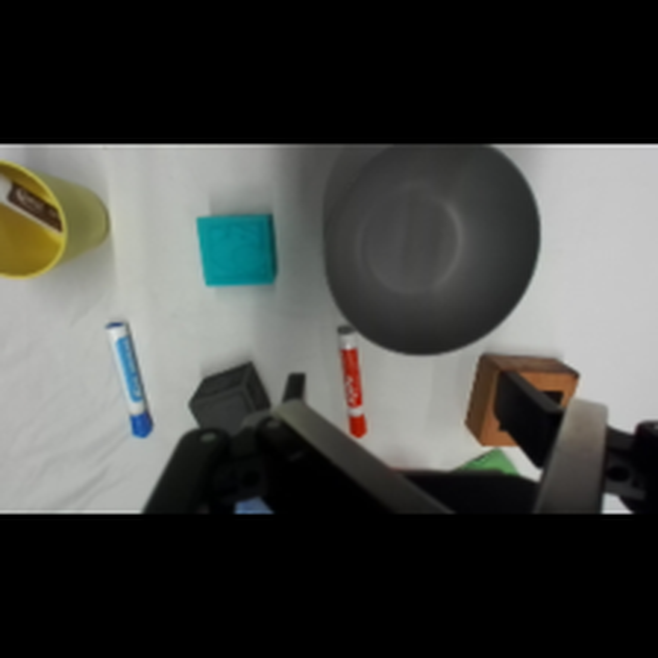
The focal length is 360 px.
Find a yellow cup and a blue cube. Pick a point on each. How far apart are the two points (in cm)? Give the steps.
Yellow cup: at (27, 251), depth ≈ 29.2 cm
Blue cube: at (233, 251), depth ≈ 28.5 cm
Gap in the image plane ≈ 17.1 cm
Depth gap = 29.2 - 28.5 = 0.7 cm
Straight-line distance = sqrt(gap in the image plane^2 + depth gap^2) = sqrt(17.1^2 + 0.7^2) = 17.1 cm
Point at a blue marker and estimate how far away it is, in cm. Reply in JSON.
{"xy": [118, 333], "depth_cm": 33.7}
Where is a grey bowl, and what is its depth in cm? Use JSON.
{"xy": [430, 251], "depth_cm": 34.4}
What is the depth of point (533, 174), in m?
0.333
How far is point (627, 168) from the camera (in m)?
0.337
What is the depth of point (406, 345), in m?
0.323
